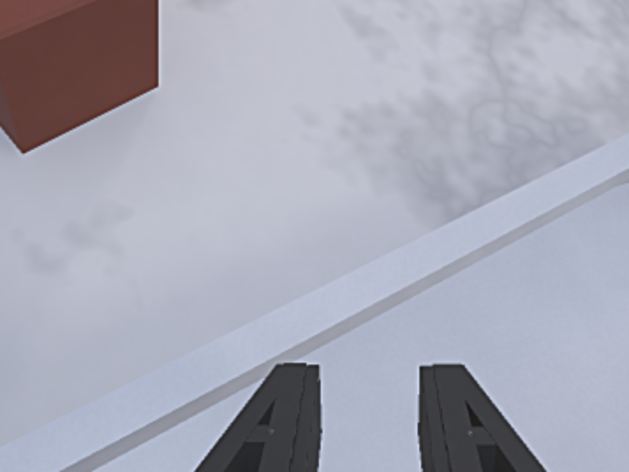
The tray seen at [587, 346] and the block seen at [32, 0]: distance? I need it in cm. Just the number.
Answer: 13.1
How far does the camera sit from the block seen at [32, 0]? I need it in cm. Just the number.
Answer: 12.3
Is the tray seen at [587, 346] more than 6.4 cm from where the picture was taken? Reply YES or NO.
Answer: YES.
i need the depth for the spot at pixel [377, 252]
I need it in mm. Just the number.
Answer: 153
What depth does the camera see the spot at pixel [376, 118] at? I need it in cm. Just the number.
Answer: 17.1
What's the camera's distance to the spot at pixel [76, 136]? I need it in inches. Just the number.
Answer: 6.0
